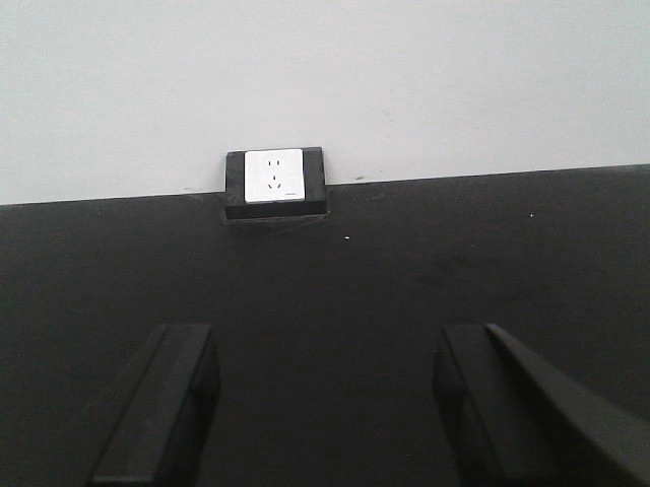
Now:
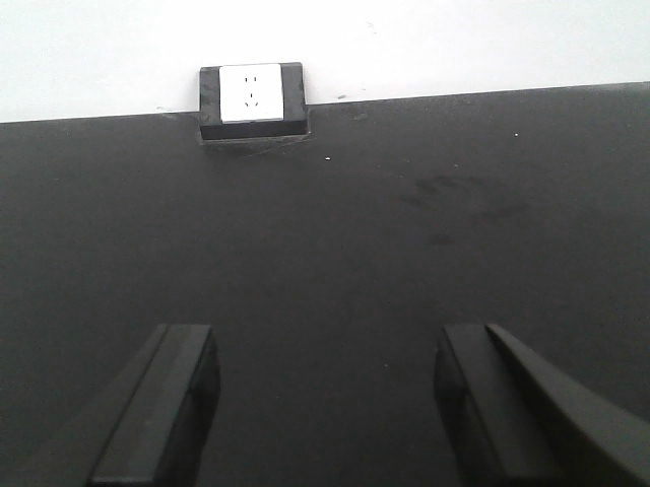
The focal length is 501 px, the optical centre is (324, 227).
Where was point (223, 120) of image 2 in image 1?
[247, 200]
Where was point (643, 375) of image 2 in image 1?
out of view
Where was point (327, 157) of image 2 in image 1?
[346, 237]
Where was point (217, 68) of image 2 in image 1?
[243, 153]
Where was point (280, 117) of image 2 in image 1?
[302, 197]
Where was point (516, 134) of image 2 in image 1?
[532, 215]
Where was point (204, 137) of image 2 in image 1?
[229, 217]
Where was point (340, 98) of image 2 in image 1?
[358, 179]
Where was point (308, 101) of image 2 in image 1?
[327, 182]
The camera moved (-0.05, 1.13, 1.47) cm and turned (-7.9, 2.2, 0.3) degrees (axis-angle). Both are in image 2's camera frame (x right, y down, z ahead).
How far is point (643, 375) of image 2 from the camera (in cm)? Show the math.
Same point in image 1: out of view, so can't triangulate
Estimated depth ≈ 40.0 cm
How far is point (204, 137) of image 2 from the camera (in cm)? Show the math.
Same point in image 1: (229, 217)
Lens distortion: small
Corrected for the turn = (229, 217) rotated by (7.9, -2.2, -0.3) degrees = (207, 147)
Parallax in y = 147 - 137 = 10 px
Pixels from centre = 147 - 227 = -80 px
Depth = (focal length · move down - pixels from centre · move ahead) / parallax = (501 · 1.13 - (-80) · 1.47) / 10 = (566.13 - (-117.6)) / 10 = 683.73 / 10 = 68.4 cm
